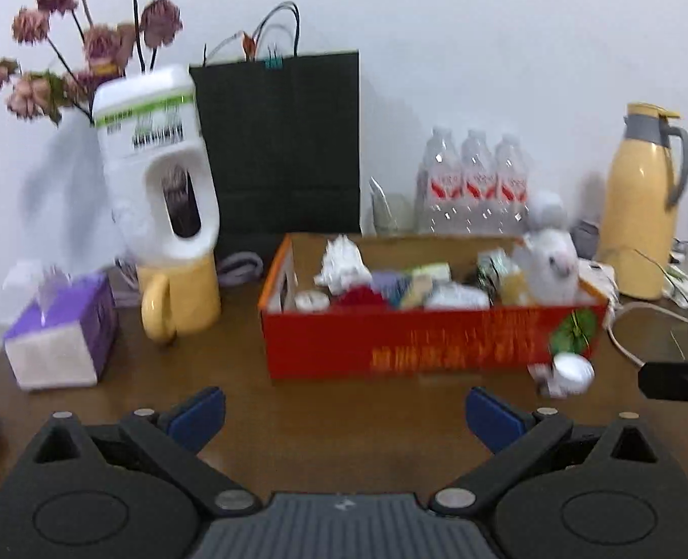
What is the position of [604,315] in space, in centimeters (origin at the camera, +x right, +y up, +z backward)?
(25.3, -3.2, -30.3)

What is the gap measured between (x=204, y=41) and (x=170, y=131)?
33.2 centimetres

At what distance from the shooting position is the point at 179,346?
0.369 metres

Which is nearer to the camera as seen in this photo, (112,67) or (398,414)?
(398,414)

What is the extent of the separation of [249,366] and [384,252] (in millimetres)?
247

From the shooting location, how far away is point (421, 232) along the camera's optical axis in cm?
61.8

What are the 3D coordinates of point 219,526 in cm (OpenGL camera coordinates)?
(-2.0, -3.9, -4.9)

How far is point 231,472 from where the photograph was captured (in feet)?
0.730

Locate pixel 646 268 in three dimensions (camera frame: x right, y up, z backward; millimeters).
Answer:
(472, 23, -450)

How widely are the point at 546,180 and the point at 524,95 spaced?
0.167m

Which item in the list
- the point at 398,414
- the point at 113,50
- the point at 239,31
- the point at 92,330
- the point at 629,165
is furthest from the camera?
the point at 239,31

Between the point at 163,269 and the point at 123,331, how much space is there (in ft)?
0.340

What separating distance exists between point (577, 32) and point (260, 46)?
0.591 meters

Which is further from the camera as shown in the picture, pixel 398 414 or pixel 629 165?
pixel 629 165

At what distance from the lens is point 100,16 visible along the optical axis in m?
0.467

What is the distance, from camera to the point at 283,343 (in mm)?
296

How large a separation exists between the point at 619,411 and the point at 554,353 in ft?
0.290

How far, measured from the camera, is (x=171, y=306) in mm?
375

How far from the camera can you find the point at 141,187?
0.330 meters

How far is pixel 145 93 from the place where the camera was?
0.301 meters

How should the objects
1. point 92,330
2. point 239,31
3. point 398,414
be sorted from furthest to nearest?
point 239,31
point 92,330
point 398,414

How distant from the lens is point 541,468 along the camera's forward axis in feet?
0.229

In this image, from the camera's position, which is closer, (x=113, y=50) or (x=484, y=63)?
(x=113, y=50)
